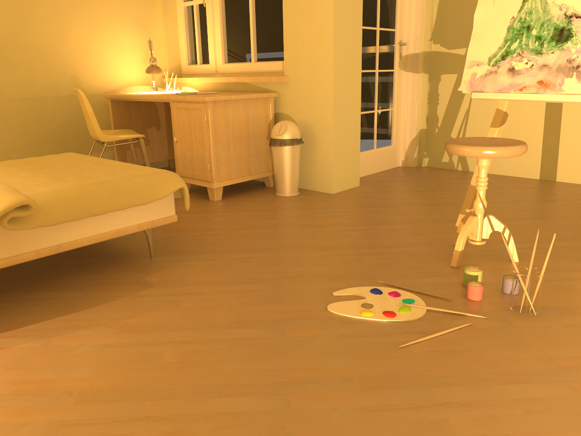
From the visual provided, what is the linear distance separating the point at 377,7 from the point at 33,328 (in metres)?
3.48

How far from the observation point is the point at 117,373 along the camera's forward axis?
152 centimetres

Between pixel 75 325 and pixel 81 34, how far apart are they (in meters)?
3.13

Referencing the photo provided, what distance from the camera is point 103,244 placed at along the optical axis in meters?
2.70

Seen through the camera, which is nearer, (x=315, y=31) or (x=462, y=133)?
(x=315, y=31)

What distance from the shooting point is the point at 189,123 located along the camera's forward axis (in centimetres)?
356

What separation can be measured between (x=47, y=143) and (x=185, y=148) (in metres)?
1.27

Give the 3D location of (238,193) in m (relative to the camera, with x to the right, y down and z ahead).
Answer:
(-0.39, -0.18, 3.77)

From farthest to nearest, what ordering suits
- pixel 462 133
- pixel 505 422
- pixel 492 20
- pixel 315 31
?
1. pixel 462 133
2. pixel 315 31
3. pixel 492 20
4. pixel 505 422

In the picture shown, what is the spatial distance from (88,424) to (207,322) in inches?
23.2

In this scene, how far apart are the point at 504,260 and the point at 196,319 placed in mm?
1450

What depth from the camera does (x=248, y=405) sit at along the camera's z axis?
1362mm

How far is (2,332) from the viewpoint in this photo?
5.86 ft

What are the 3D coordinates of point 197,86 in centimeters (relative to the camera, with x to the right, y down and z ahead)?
(-83, -118, 449)

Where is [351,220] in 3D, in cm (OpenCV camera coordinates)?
(37, 2, 303)

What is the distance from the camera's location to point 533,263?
2.31 m

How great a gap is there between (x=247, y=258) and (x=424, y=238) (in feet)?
3.13

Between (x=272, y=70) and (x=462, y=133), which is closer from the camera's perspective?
(x=272, y=70)

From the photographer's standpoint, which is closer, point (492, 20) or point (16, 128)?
point (492, 20)

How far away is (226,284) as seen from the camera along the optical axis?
2.15m

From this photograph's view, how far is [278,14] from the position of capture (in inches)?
153

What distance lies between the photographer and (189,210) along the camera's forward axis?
11.0 feet

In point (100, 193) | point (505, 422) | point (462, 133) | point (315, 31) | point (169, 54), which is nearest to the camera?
point (505, 422)
